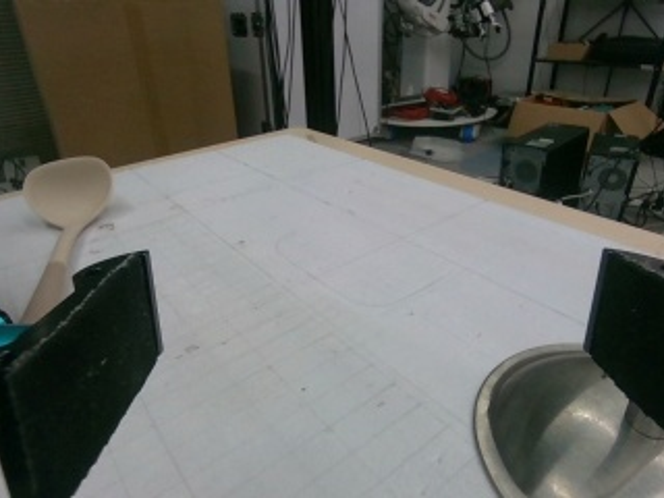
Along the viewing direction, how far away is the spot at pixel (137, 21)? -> Around 69.4 inches.
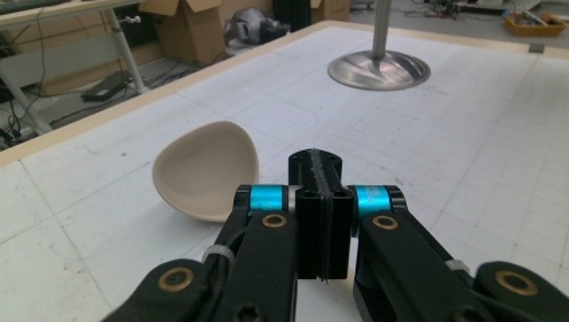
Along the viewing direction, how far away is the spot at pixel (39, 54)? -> Around 60.6 inches.
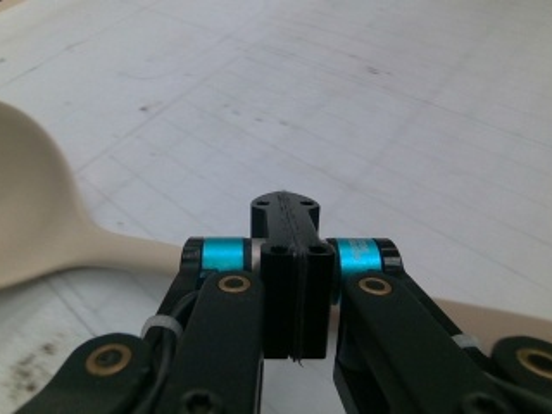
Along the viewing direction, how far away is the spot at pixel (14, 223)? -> Around 6.4 inches.
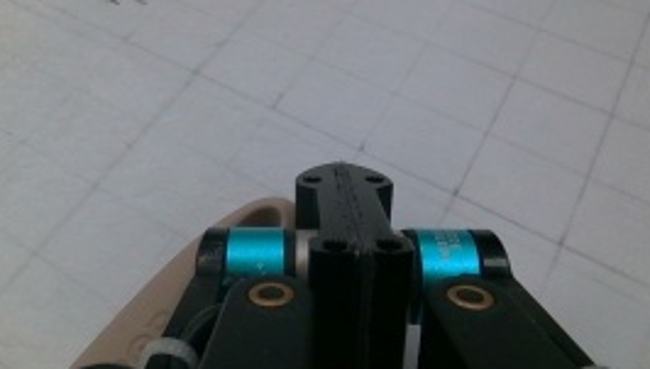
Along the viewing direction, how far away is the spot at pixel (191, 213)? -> Around 4.6 inches.
